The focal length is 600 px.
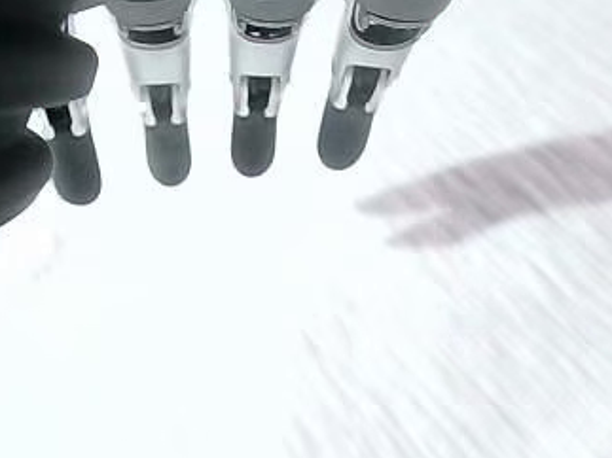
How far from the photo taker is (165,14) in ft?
0.39

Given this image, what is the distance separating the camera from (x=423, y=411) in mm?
199

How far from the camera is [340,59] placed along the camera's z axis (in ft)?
0.47

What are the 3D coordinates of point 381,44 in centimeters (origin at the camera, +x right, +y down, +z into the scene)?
(1.5, -3.8, 13.3)

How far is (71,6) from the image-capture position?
0.198 feet

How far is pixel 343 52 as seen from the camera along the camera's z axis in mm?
141

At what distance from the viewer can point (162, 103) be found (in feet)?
0.49

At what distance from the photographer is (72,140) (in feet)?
0.47

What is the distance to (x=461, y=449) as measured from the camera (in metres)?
0.19

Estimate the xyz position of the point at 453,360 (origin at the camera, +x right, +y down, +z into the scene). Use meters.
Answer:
(0.047, 0.043, 0.204)

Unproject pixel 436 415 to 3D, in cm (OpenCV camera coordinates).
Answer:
(4.1, 6.0, 19.8)

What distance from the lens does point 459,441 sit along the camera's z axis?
0.637 ft
